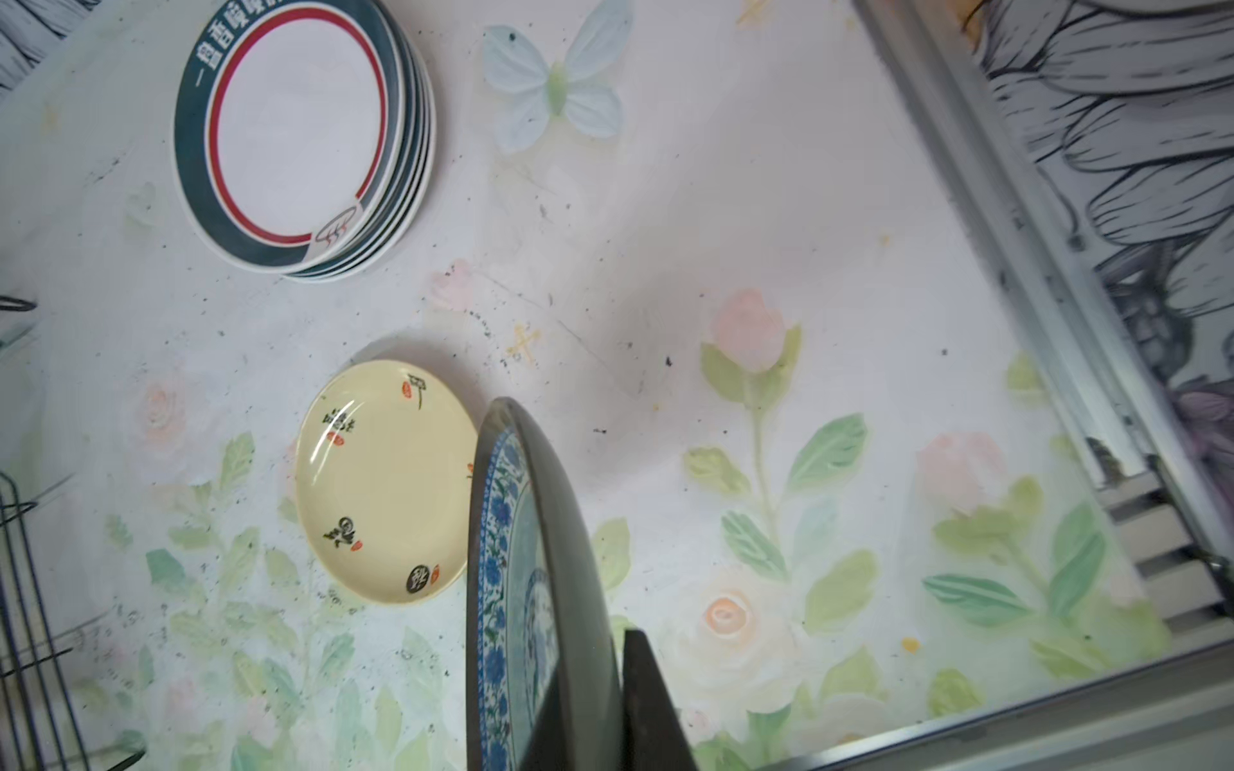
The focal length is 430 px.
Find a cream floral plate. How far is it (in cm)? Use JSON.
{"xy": [387, 432], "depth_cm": 30.4}
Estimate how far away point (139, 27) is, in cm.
35.8
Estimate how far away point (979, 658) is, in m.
0.23
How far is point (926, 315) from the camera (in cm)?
23.7
